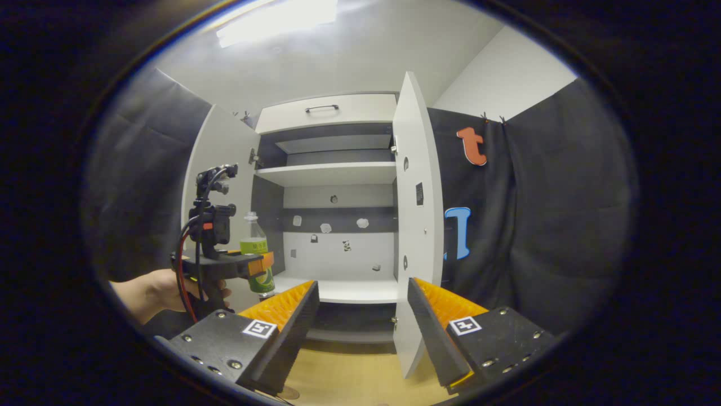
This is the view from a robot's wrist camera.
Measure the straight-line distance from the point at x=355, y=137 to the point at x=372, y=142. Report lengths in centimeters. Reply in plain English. Looks like 8.6 cm.
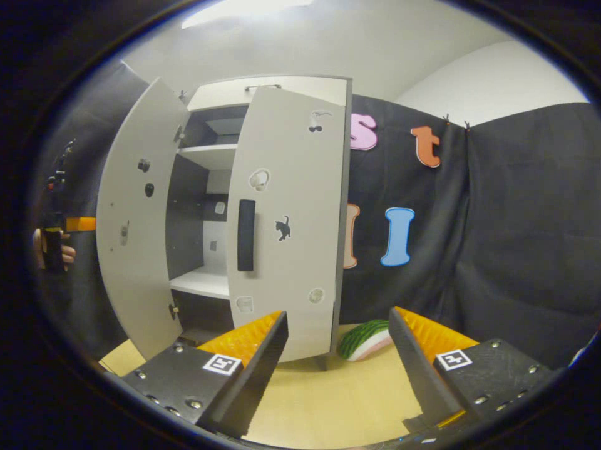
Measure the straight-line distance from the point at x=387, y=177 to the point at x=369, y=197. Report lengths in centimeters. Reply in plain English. Looks like 14.2 cm.
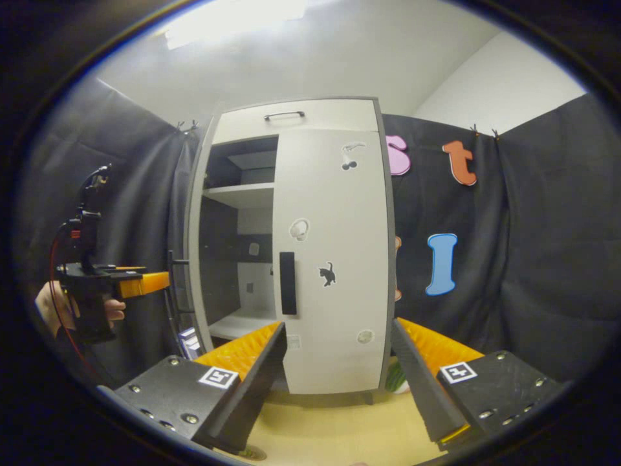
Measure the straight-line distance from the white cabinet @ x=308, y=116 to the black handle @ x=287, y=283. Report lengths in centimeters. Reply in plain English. Looks like 50.3 cm.
